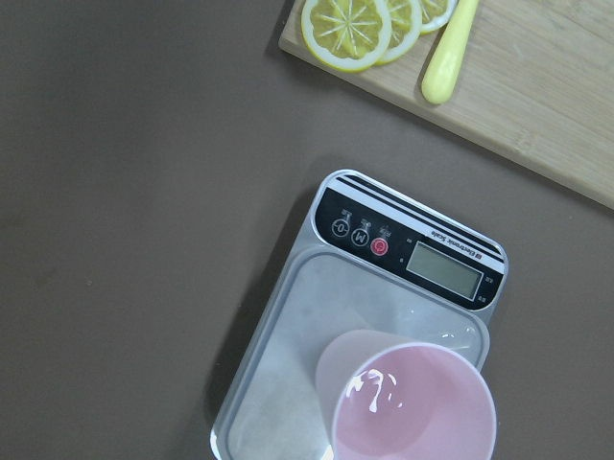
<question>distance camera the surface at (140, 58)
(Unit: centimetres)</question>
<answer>Around 28.7 cm</answer>
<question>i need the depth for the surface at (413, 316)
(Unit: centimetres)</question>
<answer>Around 28.5 cm</answer>
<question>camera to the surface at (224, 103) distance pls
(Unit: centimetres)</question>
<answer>Around 29.7 cm</answer>
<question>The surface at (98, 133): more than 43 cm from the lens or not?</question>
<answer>Nope</answer>
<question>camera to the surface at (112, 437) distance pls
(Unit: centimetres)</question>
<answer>Around 28.6 cm</answer>
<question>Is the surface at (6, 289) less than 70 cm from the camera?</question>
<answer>Yep</answer>
